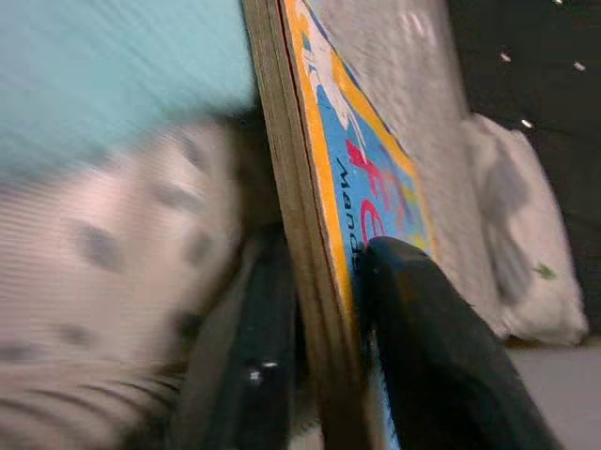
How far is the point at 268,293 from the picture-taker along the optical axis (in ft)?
0.234

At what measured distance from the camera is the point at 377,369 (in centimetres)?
8.4

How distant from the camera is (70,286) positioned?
63 millimetres

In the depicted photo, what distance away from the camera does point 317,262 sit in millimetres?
80

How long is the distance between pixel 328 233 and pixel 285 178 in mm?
17

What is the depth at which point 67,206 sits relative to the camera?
6.4 centimetres

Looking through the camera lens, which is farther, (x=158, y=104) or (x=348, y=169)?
(x=348, y=169)

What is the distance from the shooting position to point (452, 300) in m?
0.068

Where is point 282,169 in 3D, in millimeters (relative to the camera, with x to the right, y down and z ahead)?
(-5, -13, 87)

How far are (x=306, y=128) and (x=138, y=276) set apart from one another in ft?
0.155

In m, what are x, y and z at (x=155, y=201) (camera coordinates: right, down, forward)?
(-0.030, -0.005, 0.076)

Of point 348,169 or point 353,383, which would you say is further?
point 348,169

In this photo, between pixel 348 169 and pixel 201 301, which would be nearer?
pixel 201 301

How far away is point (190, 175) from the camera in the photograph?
83 millimetres

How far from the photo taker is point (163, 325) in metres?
0.074

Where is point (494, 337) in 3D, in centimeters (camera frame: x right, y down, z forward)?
(3.2, 1.9, 6.4)

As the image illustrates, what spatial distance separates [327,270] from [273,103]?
4.2cm

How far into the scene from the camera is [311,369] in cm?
7.6

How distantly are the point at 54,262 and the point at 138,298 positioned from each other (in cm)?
1.6

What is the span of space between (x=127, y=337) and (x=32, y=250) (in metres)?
0.022

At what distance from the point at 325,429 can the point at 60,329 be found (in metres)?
0.052
